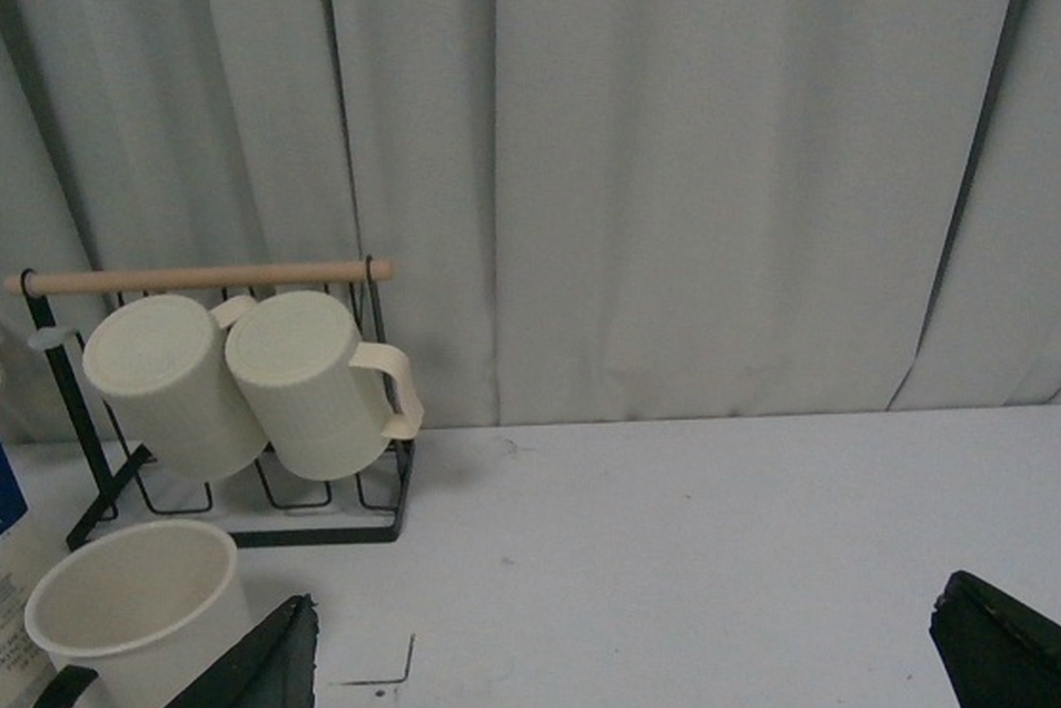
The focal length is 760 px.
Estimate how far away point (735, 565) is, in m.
0.494
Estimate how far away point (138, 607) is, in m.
0.404
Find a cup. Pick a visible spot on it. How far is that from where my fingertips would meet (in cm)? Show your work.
Where the fingertips would meet: pixel (592, 599), depth ≈ 10.0 cm
Cup: pixel (306, 371), depth ≈ 41.8 cm
Ahead = object depth - fingertip depth = 41.8 - 10.0 = 31.8 cm
Right of the fingertips ≈ -13.3 cm
Down from the fingertips ≈ -5.4 cm
Total distance = √(ahead² + right² + down²) = √(31.8² + (-13.3)² + (-5.4)²) = 34.9 cm
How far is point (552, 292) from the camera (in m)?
0.563
